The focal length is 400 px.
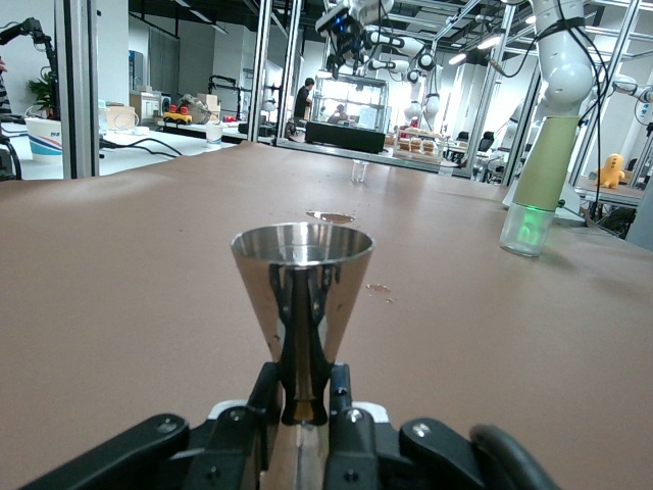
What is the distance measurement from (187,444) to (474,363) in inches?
10.85

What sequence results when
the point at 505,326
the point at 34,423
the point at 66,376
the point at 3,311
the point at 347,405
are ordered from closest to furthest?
1. the point at 347,405
2. the point at 34,423
3. the point at 66,376
4. the point at 3,311
5. the point at 505,326

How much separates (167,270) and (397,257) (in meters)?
0.31

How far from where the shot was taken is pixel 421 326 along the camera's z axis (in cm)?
37.9

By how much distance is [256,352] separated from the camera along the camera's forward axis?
29.6cm

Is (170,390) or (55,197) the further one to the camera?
(55,197)

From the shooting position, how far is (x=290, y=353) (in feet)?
0.41

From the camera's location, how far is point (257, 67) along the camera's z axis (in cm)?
166.9

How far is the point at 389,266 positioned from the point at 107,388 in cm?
36.3

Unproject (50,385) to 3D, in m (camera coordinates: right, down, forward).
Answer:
(-0.166, 0.081, 0.233)

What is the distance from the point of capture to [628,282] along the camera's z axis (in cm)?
63.1

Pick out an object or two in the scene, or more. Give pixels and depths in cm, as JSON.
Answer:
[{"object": "steel jigger", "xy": [303, 296], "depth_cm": 11.1}]

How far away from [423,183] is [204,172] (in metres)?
0.78

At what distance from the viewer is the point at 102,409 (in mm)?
222

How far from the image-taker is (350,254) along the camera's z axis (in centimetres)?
14.0

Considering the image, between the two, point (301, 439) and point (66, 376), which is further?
point (66, 376)

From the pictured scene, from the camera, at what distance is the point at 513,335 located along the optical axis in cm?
39.1

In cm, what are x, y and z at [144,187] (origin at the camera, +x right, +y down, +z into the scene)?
(-33.9, -11.4, 72.0)
